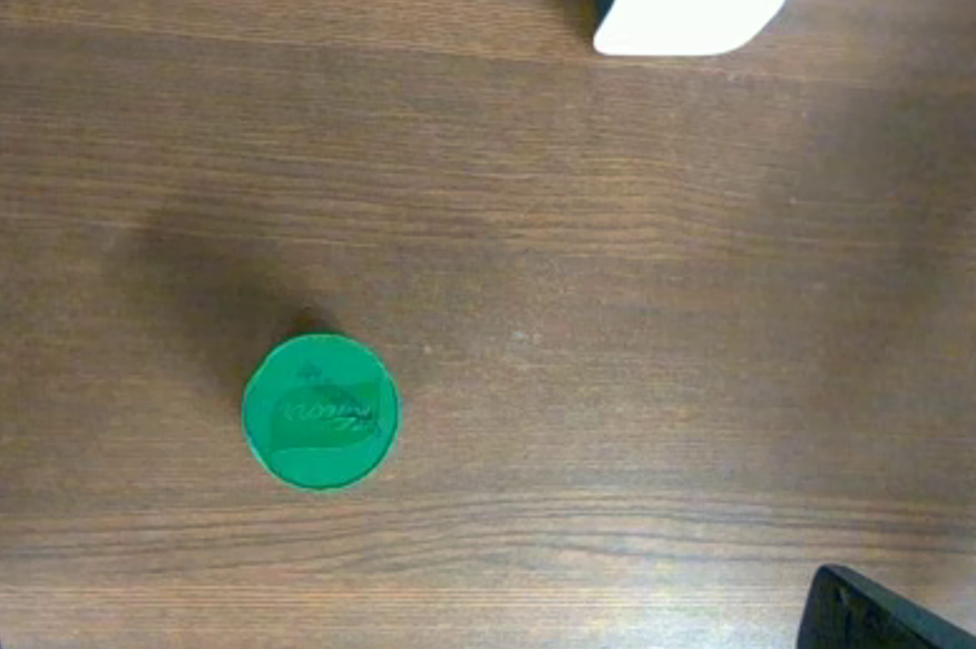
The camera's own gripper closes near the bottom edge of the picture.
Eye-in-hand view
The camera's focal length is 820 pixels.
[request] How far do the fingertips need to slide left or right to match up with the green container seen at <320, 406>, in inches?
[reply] 1.4 left
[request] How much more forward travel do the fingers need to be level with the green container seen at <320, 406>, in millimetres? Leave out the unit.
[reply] 220
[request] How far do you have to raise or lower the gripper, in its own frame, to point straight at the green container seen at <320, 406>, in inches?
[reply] 4.2 down
